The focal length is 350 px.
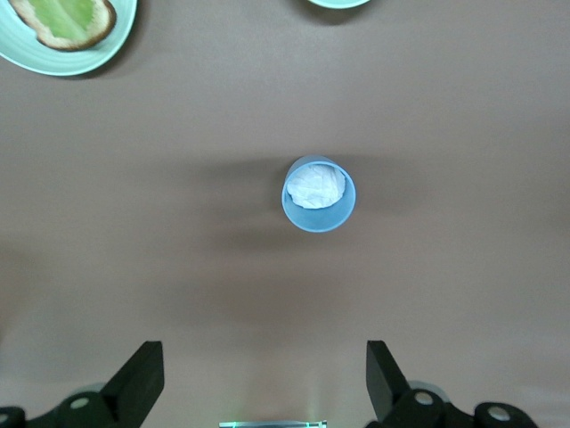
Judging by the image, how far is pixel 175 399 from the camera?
1.971 feet

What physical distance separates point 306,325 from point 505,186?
0.356 m

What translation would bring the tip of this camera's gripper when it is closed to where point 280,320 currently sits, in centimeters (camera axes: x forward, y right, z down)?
(38.2, -0.2, 10.0)

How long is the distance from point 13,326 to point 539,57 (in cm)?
83.4

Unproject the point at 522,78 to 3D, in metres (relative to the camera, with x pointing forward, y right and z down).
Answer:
(0.428, 0.293, -0.175)

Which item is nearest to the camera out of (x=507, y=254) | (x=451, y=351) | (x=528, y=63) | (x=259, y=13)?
(x=259, y=13)

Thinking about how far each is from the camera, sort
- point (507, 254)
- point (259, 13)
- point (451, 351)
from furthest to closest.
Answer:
point (451, 351)
point (507, 254)
point (259, 13)

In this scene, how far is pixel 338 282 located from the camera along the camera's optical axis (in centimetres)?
52.4

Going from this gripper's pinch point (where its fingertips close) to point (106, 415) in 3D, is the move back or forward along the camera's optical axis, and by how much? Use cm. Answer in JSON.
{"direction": "back", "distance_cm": 6.7}

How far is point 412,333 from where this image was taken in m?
0.562

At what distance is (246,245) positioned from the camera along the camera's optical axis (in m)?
0.499

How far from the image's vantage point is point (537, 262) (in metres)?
0.521

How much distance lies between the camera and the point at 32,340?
1.800 feet

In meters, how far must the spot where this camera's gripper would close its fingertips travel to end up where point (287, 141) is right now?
0.328

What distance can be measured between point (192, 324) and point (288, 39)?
430mm

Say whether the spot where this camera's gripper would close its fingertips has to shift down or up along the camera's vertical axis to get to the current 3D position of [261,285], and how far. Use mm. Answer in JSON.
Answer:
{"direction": "down", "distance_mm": 40}

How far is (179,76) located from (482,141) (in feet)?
1.305

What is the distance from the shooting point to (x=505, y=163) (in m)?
0.466

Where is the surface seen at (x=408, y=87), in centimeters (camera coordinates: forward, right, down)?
(42.9, 15.1, -16.2)

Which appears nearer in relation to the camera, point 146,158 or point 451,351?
point 146,158

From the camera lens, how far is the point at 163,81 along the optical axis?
16.50 inches

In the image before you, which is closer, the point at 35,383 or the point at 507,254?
the point at 507,254

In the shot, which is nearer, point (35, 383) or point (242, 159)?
point (242, 159)

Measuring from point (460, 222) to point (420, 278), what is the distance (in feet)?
0.336

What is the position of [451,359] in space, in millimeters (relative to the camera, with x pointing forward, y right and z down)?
(584, 278, 242)

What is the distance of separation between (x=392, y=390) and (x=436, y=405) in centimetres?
1.6

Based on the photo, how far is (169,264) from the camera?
1.660ft
